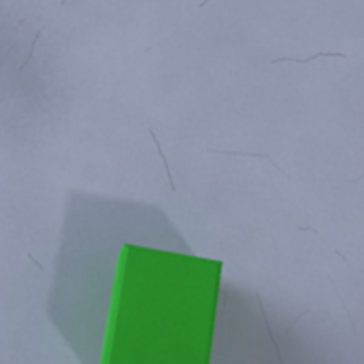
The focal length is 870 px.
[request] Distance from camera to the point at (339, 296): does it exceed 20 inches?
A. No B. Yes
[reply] A. No
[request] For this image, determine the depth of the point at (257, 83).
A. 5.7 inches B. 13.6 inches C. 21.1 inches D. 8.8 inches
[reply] D. 8.8 inches
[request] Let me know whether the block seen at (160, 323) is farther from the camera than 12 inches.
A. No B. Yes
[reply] A. No
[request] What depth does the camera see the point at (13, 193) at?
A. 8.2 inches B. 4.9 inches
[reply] A. 8.2 inches
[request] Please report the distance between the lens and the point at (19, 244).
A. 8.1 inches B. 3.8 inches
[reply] A. 8.1 inches
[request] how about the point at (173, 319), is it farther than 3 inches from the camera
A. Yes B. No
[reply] A. Yes
